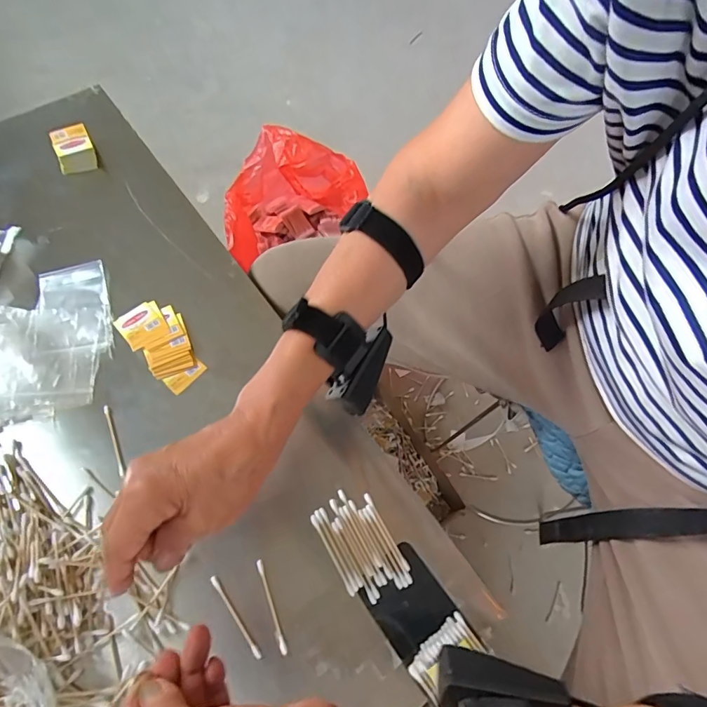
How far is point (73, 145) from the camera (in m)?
0.524
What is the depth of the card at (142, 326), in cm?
46.4
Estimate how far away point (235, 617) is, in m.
0.364
